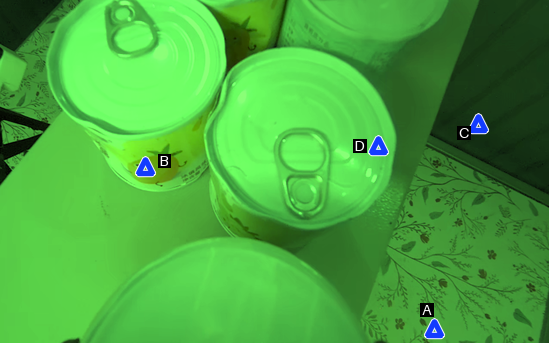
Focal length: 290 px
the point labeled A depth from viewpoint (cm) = 51.2
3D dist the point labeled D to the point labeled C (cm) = 59.2
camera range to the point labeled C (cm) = 61.2
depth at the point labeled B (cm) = 13.0
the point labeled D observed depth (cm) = 12.3
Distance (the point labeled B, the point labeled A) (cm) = 55.6
